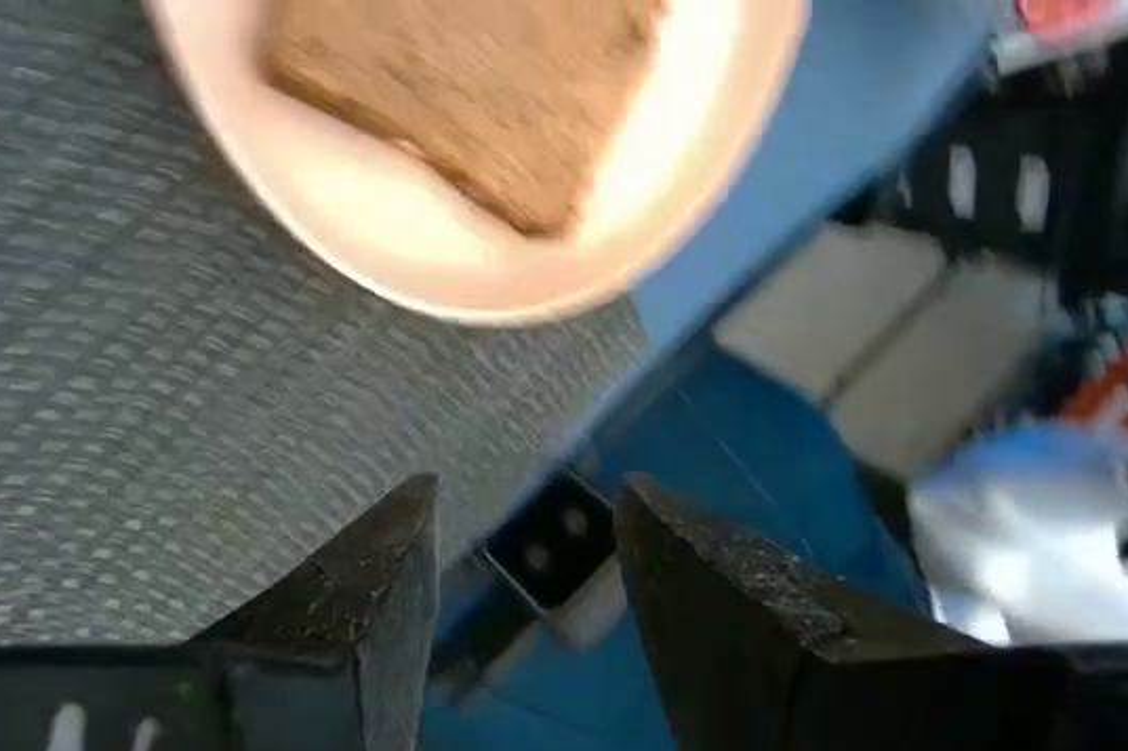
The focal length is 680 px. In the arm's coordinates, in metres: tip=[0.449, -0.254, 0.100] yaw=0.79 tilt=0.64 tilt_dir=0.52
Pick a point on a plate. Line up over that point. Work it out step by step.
Plate: at (371, 211)
Going straight down, the gripper lands at: (300, 321)
Offset right in the picture ≈ 0.020 m
Offset up in the picture ≈ 0.027 m
Picture right, in the arm's axes = (cos(yaw), sin(yaw)) = (cos(0.79), sin(0.79)) = (0.704, 0.710)
Picture up, in the arm's axes = (-sin(yaw), cos(yaw)) = (-0.710, 0.704)
Move = offset right · picture right + offset up · picture up = 0.020 · (0.704, 0.710) + 0.027 · (-0.710, 0.704) = (-0.005, 0.033) m
Target = tip + move = (0.449, -0.254) + (-0.005, 0.033) = (0.444, -0.221) m
Length of the move = √((-0.005)² + 0.033²) = 0.033 m
Lined up already (within 0.02 m)? 0.033 ≥ 0.02, so no
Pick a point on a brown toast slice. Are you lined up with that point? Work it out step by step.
Brown toast slice: at (493, 83)
Going straight down, the gripper lands at: (300, 321)
Offset right in the picture ≈ 0.048 m
Offset up in the picture ≈ 0.056 m
Picture right, in the arm's axes = (cos(yaw), sin(yaw)) = (cos(0.79), sin(0.79)) = (0.704, 0.710)
Picture up, in the arm's axes = (-sin(yaw), cos(yaw)) = (-0.710, 0.704)
Move = offset right · picture right + offset up · picture up = 0.048 · (0.704, 0.710) + 0.056 · (-0.710, 0.704) = (-0.006, 0.074) m
Target = tip + move = (0.449, -0.254) + (-0.006, 0.074) = (0.443, -0.180) m
Length of the move = √((-0.006)² + 0.074²) = 0.074 m
Lined up (within 0.02 m)? 0.074 ≥ 0.02, so no
